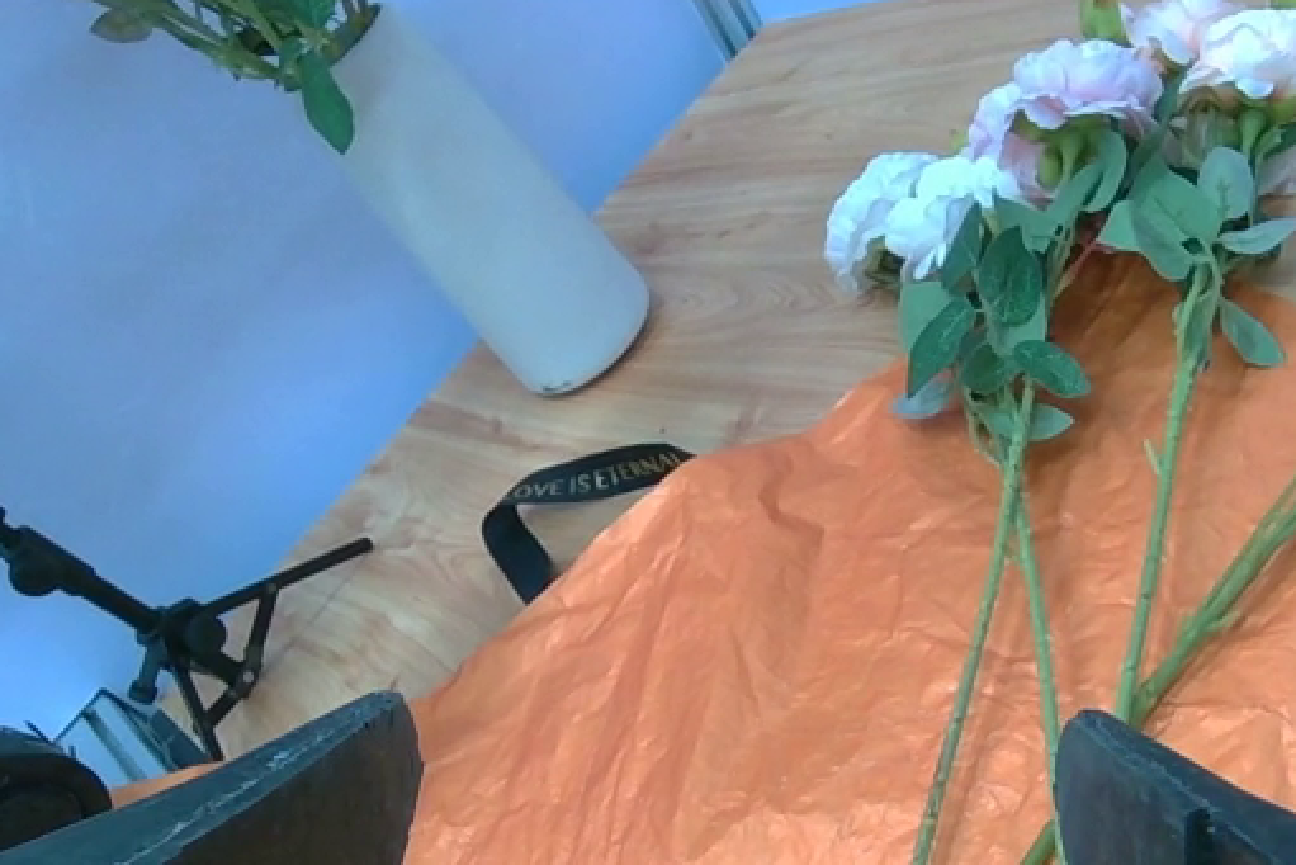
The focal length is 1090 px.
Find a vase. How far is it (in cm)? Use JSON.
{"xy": [528, 267], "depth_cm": 60.6}
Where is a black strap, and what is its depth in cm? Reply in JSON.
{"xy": [617, 470], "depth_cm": 56.7}
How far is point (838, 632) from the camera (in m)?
0.431
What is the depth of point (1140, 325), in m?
0.456
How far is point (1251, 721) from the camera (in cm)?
32.3
